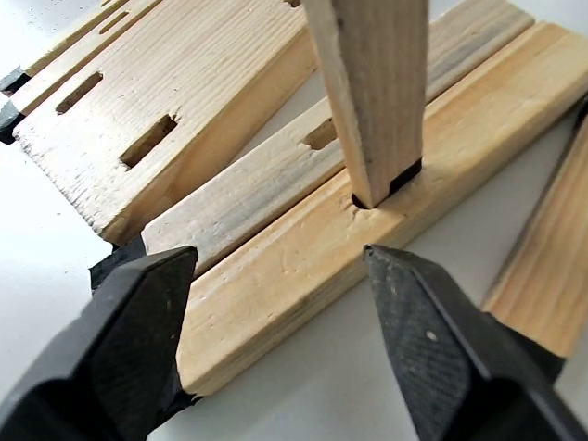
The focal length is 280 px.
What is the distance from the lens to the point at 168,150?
0.472 ft

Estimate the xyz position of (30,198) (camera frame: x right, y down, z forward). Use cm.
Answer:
(-17.5, -1.4, 18.4)

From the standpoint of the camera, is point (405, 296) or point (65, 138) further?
point (65, 138)

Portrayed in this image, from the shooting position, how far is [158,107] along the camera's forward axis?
0.163m

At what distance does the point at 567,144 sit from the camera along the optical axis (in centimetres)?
12.7

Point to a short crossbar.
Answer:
(369,91)

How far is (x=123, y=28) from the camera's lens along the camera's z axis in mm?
223

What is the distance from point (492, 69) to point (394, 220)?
0.092m

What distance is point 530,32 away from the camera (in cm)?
14.4

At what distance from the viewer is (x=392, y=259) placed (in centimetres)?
7.7

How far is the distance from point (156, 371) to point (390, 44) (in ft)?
0.338

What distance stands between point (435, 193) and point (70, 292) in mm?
180

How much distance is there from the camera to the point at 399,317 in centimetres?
7.3

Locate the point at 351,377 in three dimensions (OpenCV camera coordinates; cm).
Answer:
(2.1, 5.8, 10.0)

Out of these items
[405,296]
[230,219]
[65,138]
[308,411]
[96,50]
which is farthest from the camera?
[96,50]

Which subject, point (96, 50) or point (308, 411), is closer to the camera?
point (308, 411)

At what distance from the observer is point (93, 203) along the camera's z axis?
13.9 centimetres
